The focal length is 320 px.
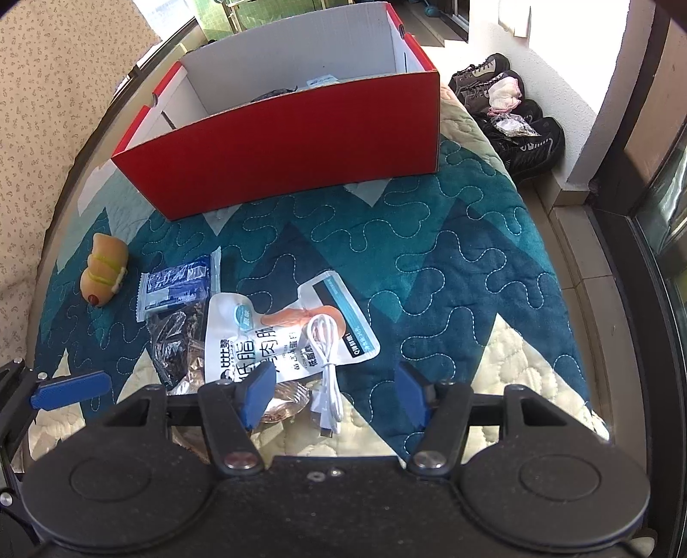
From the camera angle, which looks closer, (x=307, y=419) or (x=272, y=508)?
(x=272, y=508)

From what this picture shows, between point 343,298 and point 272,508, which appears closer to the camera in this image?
point 272,508

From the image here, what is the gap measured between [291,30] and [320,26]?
0.03 meters

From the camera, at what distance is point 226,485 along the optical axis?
0.05m

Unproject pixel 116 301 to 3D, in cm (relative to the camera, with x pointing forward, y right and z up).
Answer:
(24.9, -22.1, -0.6)

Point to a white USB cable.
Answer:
[326, 361]

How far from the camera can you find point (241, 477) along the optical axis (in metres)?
0.05

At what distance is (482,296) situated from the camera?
0.692ft

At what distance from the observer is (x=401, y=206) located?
0.25m

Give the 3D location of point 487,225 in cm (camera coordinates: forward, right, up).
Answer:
(23.4, 11.0, 5.5)

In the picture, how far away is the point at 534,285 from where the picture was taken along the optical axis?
207mm

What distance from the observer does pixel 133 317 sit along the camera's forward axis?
23.8 cm

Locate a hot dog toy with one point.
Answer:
(103,268)

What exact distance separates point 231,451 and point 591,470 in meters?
0.07

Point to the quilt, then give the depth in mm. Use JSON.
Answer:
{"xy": [451, 266], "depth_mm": 224}

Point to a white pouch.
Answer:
(266, 344)

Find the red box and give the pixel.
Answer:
[292, 146]

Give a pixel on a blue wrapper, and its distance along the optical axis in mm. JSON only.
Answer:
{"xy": [178, 286], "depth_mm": 218}

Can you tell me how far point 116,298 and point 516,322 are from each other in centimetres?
34.1

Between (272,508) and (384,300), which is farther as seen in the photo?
(384,300)

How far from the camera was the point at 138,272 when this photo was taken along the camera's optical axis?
25.7 cm

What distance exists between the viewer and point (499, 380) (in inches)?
7.32

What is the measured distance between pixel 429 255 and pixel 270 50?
30.2 centimetres
